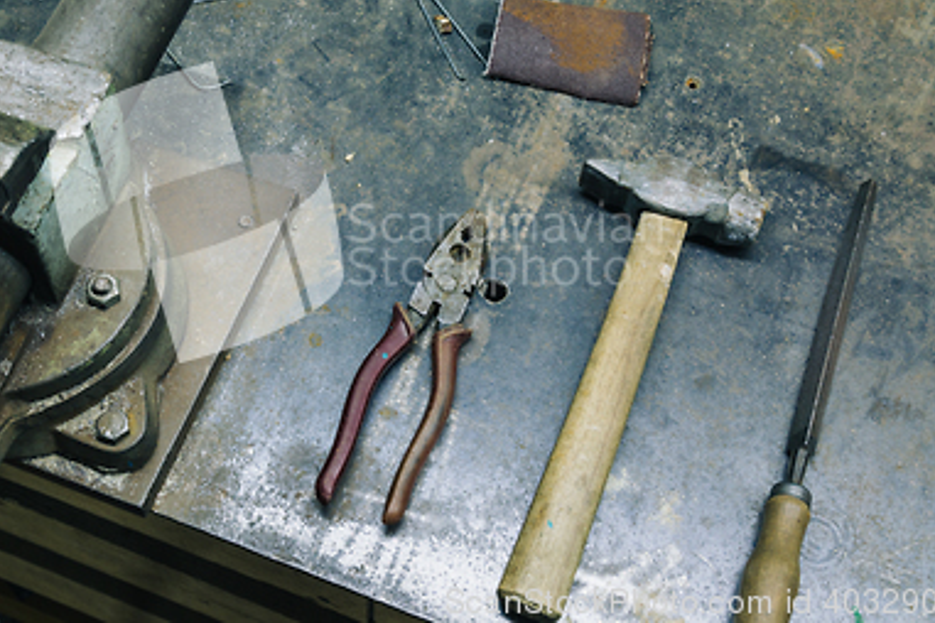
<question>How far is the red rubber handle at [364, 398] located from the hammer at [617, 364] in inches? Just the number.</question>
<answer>5.6</answer>
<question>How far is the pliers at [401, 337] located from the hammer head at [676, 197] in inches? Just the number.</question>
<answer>7.2</answer>
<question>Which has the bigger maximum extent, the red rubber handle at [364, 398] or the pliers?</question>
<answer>pliers</answer>
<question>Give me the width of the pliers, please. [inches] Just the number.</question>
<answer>1.8</answer>
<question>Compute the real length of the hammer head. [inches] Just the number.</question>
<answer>4.3</answer>
